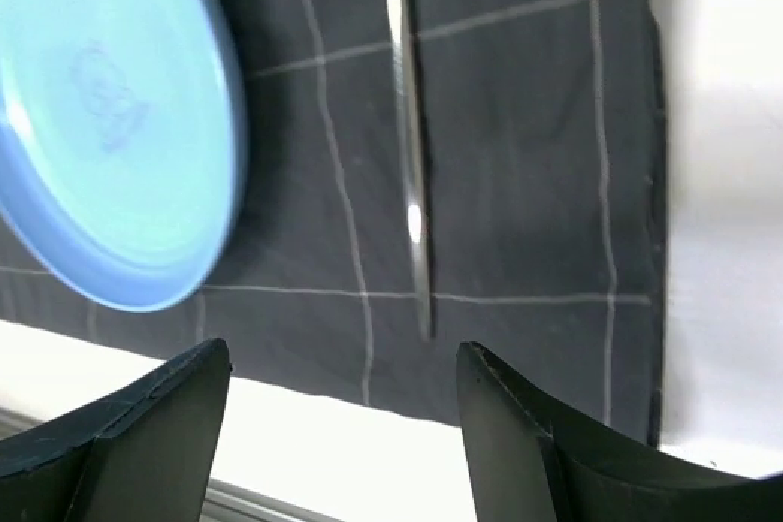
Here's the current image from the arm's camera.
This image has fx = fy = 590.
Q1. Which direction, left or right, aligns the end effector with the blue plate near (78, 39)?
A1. left

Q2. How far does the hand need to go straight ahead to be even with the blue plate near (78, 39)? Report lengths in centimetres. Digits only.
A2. 17.2

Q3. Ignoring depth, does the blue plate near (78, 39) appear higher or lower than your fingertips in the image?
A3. higher

